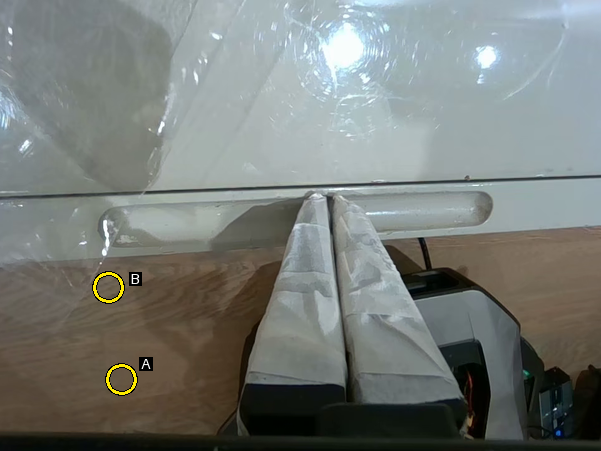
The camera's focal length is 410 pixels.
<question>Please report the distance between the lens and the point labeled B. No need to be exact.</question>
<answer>Maybe 772 millimeters.</answer>
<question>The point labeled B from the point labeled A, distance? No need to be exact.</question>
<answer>That's roughly 204 millimeters.</answer>
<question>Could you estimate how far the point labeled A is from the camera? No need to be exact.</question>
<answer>It's about 824 millimeters away.</answer>
